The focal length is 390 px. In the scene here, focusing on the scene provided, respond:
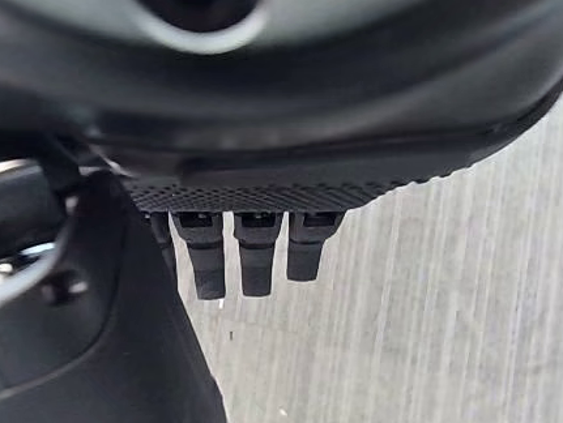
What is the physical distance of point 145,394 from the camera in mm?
58

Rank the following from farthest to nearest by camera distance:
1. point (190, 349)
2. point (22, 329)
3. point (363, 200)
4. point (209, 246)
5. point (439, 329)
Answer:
1. point (439, 329)
2. point (209, 246)
3. point (363, 200)
4. point (190, 349)
5. point (22, 329)

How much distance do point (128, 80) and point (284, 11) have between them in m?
0.02

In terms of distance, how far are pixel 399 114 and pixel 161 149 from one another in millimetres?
37

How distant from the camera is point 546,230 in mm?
557

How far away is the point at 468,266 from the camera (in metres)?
0.60

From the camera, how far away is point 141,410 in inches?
2.26

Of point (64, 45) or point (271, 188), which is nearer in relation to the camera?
point (64, 45)

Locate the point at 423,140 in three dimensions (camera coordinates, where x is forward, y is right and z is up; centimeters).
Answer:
(7.0, 2.4, 1.2)

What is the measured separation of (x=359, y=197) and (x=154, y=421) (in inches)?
2.51

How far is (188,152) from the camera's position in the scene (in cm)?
6.2

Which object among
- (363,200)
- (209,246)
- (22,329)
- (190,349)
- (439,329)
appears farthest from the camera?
(439,329)

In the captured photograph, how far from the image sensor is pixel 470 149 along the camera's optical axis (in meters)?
0.07

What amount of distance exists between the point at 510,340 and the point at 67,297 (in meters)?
0.63

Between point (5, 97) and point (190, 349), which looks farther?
point (190, 349)

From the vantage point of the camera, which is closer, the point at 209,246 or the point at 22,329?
the point at 22,329

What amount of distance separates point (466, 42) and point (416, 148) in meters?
0.02

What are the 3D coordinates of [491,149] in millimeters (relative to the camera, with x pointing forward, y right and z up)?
(76, 38, 11)

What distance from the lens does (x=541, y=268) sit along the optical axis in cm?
55.1

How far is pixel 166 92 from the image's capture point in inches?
2.06

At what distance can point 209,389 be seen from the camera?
0.08 metres

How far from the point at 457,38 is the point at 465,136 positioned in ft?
0.07

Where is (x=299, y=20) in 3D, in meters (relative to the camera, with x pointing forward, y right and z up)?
(0.050, 0.002, 0.023)
